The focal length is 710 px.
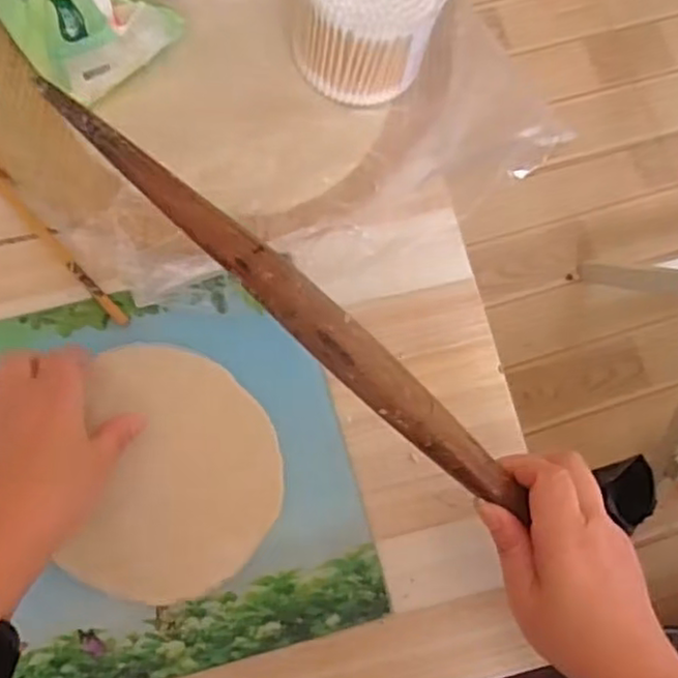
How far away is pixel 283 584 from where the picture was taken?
16.55 inches

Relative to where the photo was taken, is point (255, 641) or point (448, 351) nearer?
point (255, 641)

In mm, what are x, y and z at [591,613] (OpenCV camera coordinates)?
(122, 134, 331)

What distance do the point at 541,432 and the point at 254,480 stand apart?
772 mm

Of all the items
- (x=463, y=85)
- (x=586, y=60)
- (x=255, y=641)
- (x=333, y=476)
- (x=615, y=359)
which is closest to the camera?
(x=255, y=641)

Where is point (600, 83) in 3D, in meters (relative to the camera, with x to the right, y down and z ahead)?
(0.427, -0.403, 1.303)

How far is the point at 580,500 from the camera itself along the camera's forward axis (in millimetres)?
352

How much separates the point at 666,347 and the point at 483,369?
752 millimetres

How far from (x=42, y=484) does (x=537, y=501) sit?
0.249 metres

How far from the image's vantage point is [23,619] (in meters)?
0.395

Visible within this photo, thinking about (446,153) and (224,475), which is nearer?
(224,475)

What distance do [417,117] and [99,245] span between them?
22.8cm

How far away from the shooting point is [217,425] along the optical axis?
440mm

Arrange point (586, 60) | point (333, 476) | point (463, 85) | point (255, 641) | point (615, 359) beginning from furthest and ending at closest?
point (586, 60), point (615, 359), point (463, 85), point (333, 476), point (255, 641)

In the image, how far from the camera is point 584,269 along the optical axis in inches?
45.75

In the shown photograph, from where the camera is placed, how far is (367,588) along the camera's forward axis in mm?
424

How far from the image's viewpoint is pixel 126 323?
0.462m

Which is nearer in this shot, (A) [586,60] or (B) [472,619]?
(B) [472,619]

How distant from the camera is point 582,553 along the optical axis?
33.8 centimetres

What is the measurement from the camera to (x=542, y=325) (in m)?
1.168

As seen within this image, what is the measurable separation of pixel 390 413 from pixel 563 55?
112.6 centimetres

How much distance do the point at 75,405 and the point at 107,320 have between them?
88 mm

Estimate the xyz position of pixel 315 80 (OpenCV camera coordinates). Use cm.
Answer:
(-1.8, -16.5, 51.5)
